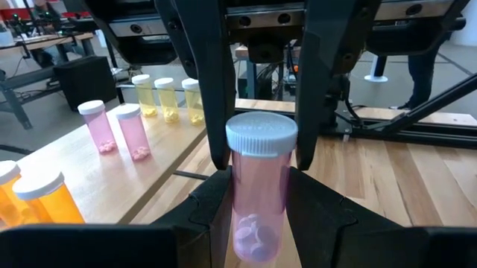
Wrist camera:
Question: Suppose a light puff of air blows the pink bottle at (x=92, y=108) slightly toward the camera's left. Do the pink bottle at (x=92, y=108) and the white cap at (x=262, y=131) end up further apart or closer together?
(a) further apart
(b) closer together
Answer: (a) further apart

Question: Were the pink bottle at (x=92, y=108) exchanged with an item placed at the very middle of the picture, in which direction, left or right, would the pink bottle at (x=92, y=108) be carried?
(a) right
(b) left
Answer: (a) right

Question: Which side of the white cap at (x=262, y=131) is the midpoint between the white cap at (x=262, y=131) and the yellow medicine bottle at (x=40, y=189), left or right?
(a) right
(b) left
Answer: (b) left

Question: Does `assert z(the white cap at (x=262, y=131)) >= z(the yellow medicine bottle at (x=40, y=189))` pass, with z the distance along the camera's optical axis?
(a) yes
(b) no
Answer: (b) no

